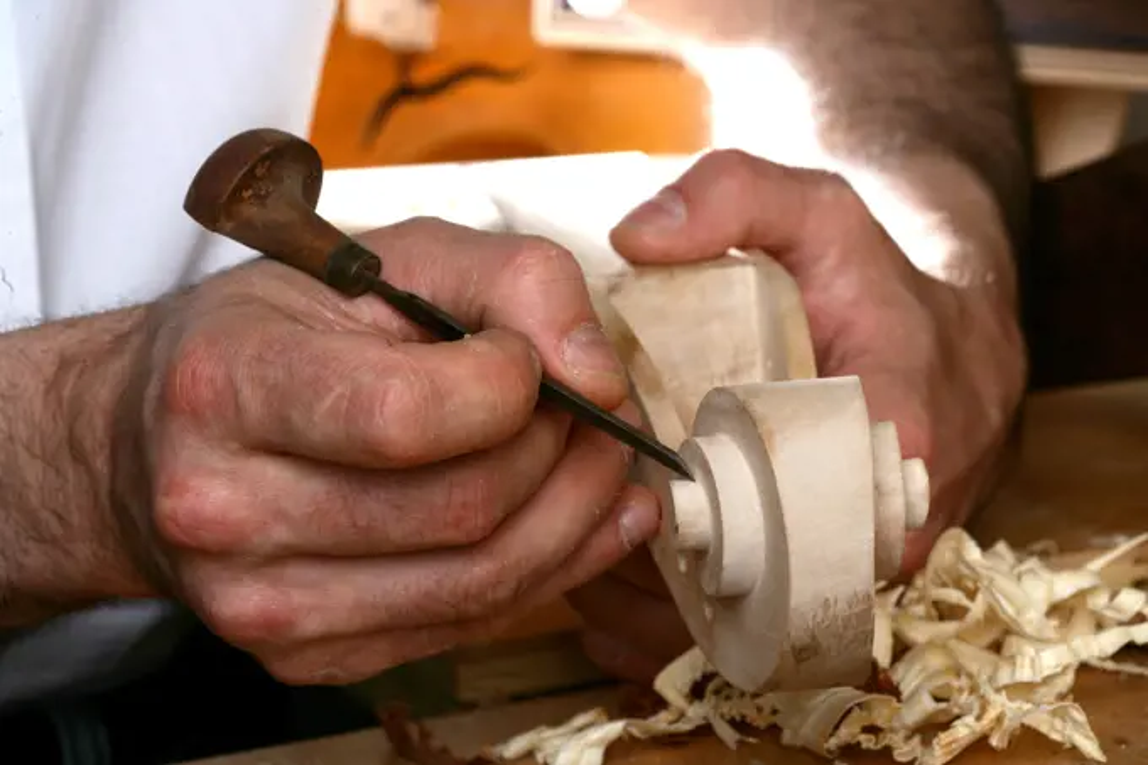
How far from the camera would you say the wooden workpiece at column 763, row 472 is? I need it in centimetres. 39.3
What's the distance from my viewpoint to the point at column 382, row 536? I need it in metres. 0.378
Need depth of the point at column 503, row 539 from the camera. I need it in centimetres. 39.4
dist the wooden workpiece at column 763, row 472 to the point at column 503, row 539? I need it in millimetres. 54
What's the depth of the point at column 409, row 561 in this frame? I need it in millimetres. 387
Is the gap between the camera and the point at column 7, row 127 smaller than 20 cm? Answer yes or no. No.
